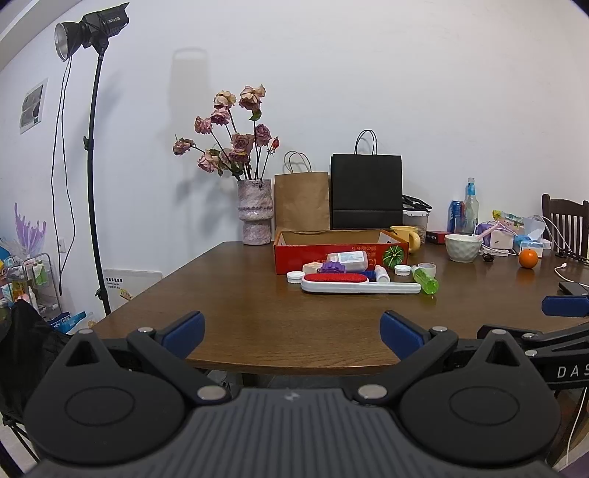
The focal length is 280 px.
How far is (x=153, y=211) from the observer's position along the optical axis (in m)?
1.146

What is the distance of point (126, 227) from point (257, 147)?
77.6 cm

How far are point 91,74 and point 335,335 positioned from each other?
1783 mm

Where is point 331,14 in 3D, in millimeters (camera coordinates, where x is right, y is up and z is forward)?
(167, 1015, 882)

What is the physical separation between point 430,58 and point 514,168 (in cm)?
61.9

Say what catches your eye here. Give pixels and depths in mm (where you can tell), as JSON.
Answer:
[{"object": "green tube", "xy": [426, 282], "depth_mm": 494}, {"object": "clear flat bottle", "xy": [348, 257]}, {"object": "small white bottle", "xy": [381, 274], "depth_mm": 546}]

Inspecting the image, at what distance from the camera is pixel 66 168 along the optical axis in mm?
1154

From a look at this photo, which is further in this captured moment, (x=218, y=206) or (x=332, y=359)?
(x=218, y=206)

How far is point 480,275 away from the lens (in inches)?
22.45

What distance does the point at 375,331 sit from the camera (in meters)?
0.373

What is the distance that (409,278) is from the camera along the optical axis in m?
0.590

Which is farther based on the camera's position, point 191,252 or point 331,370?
point 191,252

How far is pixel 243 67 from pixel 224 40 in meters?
0.191

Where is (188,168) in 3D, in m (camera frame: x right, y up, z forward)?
(-0.453, 0.331, 1.091)

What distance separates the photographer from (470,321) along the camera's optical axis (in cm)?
36.2

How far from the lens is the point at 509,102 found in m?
0.848

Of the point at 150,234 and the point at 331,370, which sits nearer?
the point at 331,370

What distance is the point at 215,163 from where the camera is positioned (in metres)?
0.875
